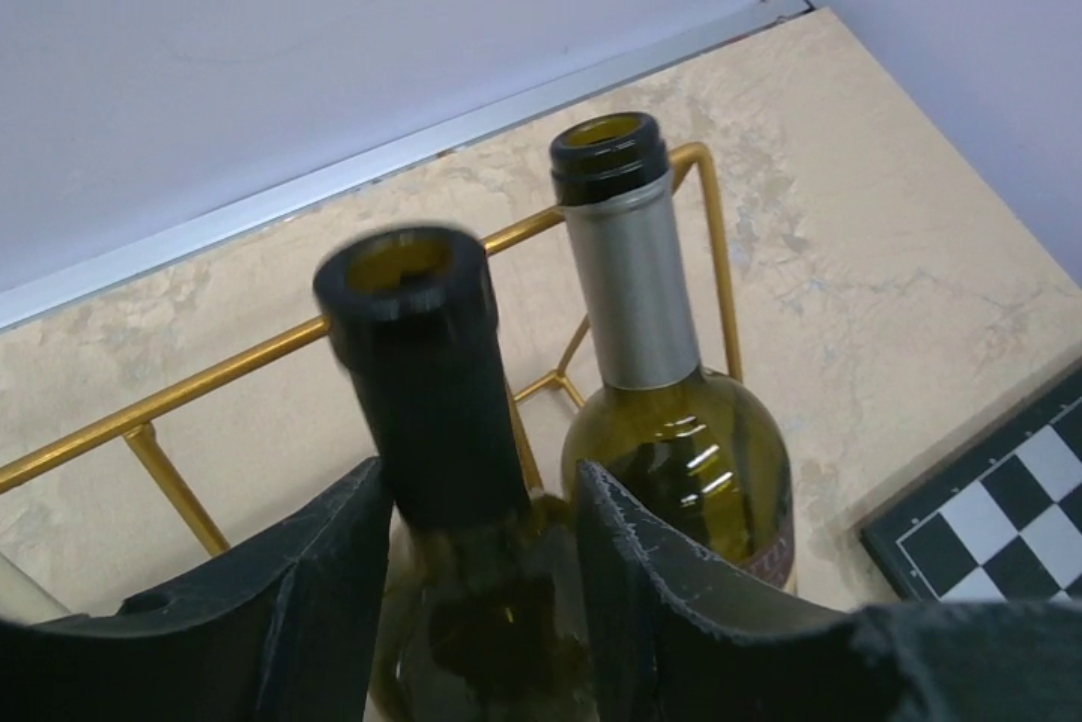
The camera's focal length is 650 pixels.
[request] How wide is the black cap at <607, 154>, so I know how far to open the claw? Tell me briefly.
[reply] roughly 2.6 centimetres
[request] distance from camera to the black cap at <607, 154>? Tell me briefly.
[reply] Its depth is about 14.5 centimetres.
